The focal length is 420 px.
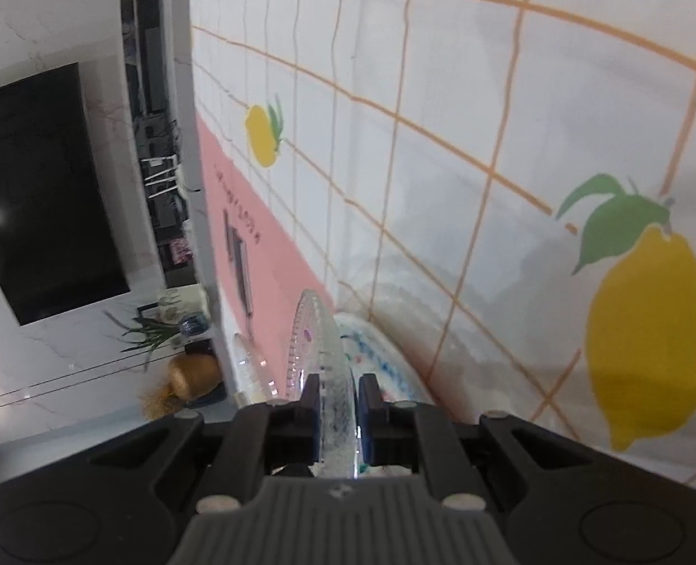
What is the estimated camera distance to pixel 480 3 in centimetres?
9.2

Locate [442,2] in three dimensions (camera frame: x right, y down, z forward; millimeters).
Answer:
(28, -84, 103)

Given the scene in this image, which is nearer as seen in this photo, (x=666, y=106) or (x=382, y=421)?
(x=666, y=106)

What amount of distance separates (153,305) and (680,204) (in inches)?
97.12

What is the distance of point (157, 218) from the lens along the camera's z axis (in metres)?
1.932

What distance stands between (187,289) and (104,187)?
74.2 centimetres

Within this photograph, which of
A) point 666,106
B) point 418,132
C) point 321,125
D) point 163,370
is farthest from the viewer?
point 163,370

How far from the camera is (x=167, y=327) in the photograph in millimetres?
2210

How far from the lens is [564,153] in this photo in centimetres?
8.7

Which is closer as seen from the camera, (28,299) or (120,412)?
(28,299)

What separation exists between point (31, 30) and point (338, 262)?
72.46 inches

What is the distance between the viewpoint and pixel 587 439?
9.8 centimetres

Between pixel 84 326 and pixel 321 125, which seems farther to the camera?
pixel 84 326

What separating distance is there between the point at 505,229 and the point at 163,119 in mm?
1900

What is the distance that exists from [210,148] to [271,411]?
17.24 inches

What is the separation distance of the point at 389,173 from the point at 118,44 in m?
1.808

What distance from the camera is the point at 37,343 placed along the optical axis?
6.336 feet

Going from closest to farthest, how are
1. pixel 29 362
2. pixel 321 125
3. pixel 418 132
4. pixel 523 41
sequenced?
pixel 523 41 → pixel 418 132 → pixel 321 125 → pixel 29 362

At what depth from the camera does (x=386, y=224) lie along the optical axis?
0.168m

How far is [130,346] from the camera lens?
2.294 metres

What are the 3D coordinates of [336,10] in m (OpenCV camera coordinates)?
(-0.005, -0.116, 0.152)

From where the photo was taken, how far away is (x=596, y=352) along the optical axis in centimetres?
9.2

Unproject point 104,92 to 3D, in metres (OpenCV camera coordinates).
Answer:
(-1.040, -0.816, 1.439)
